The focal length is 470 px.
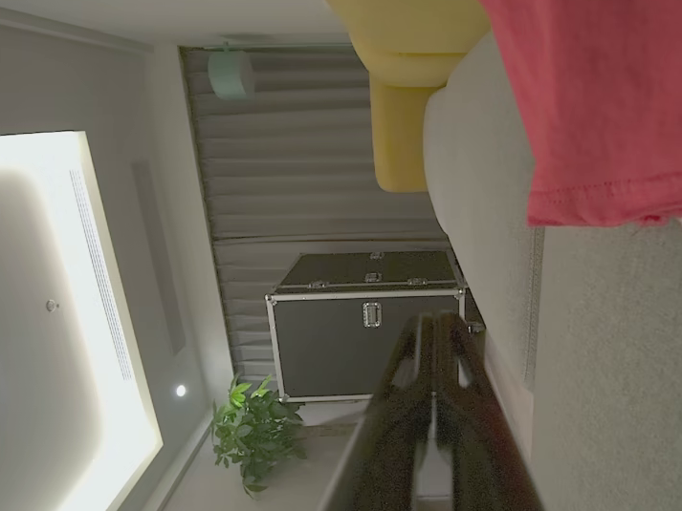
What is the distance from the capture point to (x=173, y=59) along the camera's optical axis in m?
3.616

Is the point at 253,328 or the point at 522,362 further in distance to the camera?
the point at 253,328

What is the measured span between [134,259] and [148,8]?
65.96 inches

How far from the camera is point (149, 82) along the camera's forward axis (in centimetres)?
368.4

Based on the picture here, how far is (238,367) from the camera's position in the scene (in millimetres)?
4270

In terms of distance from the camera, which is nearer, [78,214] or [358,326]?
[358,326]

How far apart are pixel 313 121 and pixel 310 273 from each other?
1.180 m

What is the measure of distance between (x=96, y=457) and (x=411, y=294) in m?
2.291

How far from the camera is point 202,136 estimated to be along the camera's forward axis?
3.789 metres

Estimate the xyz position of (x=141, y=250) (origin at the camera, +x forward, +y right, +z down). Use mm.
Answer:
(3560, -1352, -22)

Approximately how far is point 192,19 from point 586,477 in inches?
112.68

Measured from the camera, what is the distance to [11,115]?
8.452ft

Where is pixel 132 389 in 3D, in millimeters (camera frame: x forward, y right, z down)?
(3476, -1412, 928)

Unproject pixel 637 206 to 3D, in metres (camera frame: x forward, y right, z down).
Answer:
(0.149, 0.101, -0.018)

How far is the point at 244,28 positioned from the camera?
9.611 feet

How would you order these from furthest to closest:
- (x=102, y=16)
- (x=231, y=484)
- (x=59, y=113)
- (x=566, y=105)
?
1. (x=231, y=484)
2. (x=59, y=113)
3. (x=102, y=16)
4. (x=566, y=105)

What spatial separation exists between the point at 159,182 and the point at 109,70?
32.28 inches

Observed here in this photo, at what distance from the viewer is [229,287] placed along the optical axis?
4.083m

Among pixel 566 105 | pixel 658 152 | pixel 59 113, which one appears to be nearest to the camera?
pixel 658 152

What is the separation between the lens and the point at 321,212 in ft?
12.423

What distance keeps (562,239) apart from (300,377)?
108.27 inches

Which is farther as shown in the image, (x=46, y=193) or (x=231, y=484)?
(x=231, y=484)

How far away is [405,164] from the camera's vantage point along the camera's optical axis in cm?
276.7
